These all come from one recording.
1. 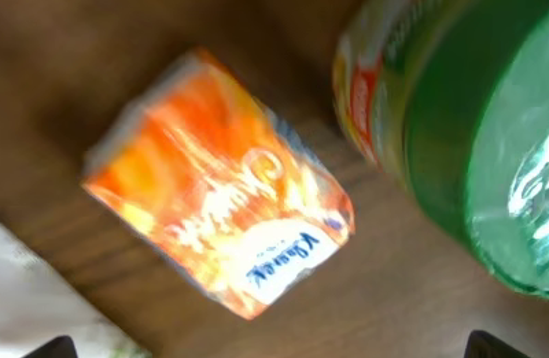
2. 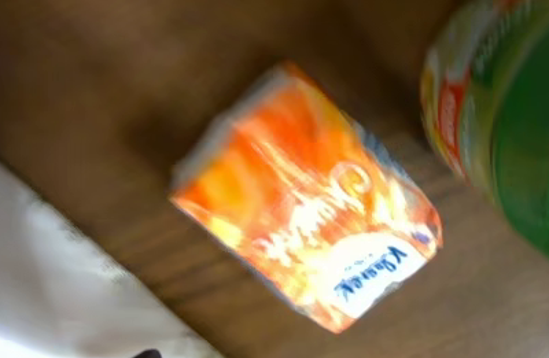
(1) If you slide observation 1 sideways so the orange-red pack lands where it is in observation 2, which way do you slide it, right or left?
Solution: right
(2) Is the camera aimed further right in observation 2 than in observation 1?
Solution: no
